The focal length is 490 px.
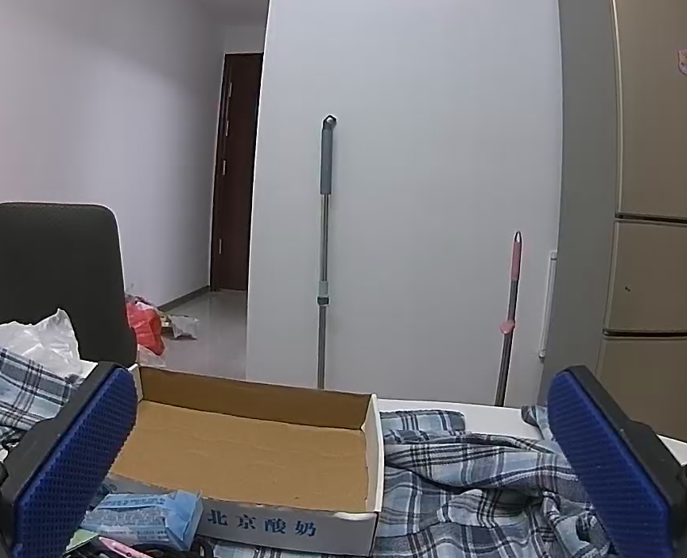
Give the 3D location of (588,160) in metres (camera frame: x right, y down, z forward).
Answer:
(0.617, -0.284, 1.089)

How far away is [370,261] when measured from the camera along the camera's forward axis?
4.841 feet

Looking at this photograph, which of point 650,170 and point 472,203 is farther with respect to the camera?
point 472,203

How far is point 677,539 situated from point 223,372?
2637 mm

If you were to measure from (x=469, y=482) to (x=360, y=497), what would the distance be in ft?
0.278

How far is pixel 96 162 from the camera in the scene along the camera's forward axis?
2497 mm

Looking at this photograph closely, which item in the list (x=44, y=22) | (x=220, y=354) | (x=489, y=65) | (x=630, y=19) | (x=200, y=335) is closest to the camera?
(x=630, y=19)

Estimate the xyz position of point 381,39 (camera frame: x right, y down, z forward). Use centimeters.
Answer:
(11.9, -73.4, 137.4)

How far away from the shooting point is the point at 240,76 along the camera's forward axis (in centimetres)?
406.0

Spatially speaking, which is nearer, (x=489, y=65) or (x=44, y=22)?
(x=489, y=65)

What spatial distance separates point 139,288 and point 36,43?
1.797 m

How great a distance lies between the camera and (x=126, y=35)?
253.3 cm

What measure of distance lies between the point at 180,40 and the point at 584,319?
133.66 inches

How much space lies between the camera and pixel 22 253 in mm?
996

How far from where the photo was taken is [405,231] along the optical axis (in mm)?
1449

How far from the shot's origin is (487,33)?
1323 millimetres

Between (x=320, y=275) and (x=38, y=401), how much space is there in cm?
114.0

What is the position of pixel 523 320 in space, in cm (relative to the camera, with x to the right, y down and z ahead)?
(55.4, 13.7, 143.8)

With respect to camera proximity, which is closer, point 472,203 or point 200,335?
point 472,203

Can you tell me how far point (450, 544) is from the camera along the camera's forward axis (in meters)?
0.282

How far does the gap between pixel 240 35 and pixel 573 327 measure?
13.078 ft

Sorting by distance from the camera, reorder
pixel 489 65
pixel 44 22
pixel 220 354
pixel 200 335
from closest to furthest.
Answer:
1. pixel 489 65
2. pixel 44 22
3. pixel 220 354
4. pixel 200 335

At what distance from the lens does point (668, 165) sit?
0.856 m
